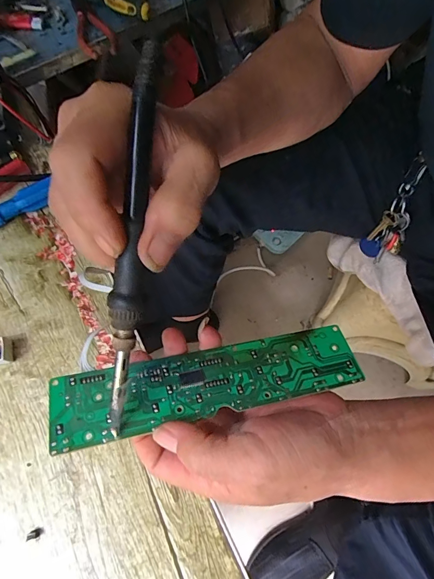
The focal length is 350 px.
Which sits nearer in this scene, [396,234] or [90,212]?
[90,212]

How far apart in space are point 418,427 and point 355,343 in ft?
1.68

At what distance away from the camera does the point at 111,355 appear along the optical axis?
30.0 centimetres

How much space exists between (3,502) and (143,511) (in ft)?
0.34

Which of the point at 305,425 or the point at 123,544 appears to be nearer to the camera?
the point at 305,425

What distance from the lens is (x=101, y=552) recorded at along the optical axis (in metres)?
0.25

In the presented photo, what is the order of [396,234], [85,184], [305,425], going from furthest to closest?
[396,234], [305,425], [85,184]

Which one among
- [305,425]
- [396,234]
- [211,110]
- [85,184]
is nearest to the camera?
[85,184]

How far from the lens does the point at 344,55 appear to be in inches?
12.88

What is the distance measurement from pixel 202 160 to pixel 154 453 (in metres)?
0.18

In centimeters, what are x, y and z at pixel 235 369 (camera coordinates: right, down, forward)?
(1.3, 5.5, 24.2)

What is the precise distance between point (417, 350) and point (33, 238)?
1.755 ft

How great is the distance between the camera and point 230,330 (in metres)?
0.80

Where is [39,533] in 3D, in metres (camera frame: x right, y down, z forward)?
(-0.127, 0.175, 0.251)

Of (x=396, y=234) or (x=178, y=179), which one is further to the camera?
(x=396, y=234)

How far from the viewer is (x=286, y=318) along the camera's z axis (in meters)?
0.82

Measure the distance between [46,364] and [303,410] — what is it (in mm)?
214

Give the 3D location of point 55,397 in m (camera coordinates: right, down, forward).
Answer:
(-0.100, 0.066, 0.217)

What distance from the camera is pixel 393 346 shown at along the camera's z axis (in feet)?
2.20

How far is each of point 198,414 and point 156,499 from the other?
0.09 m

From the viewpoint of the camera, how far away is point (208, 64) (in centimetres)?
86.3

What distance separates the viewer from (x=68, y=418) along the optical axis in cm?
21.0

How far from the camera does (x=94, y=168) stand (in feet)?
0.51
